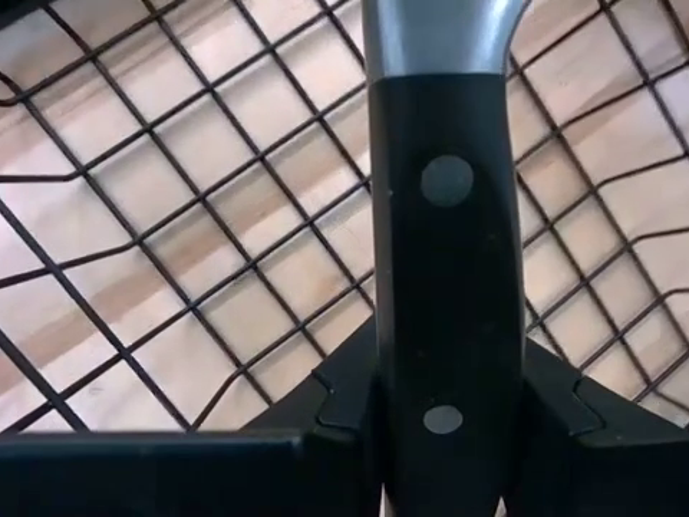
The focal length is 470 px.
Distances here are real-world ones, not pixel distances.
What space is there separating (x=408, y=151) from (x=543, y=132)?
0.471ft

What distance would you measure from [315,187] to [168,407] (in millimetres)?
88

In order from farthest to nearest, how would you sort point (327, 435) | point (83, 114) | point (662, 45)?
point (662, 45) → point (83, 114) → point (327, 435)

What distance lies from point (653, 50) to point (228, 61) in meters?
0.17

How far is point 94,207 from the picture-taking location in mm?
156

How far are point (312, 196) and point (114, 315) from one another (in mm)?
75

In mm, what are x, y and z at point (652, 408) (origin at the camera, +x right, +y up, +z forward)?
(130, -64, 184)

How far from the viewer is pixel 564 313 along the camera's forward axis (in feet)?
0.58

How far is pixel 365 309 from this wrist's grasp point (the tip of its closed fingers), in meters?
0.06

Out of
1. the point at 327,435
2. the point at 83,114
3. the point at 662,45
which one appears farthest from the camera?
the point at 662,45

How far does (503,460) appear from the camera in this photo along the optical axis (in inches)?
2.63

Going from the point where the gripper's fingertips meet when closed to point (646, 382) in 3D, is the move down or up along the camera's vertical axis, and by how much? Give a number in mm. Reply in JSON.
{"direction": "down", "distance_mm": 32}

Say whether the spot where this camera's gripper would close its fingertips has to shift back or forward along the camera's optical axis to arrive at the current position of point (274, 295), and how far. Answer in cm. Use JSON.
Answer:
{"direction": "forward", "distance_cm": 5.5}

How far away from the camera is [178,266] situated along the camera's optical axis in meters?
0.16

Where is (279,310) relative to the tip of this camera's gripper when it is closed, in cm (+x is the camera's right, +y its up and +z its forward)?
(-4.3, 0.2, 5.6)

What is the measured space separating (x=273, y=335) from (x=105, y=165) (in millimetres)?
77

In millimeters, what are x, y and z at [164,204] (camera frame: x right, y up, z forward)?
(-58, 18, 158)

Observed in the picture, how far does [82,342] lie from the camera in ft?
0.52

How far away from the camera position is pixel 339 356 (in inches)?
3.19

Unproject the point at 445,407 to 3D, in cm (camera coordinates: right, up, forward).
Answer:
(1.4, -2.1, 6.4)

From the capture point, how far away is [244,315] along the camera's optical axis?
0.535 ft

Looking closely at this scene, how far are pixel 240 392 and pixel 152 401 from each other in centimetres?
2.8

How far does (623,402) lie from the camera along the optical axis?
0.06 meters

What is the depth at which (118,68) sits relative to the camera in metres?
0.15

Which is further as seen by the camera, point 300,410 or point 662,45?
point 662,45

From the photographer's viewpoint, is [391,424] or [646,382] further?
[646,382]
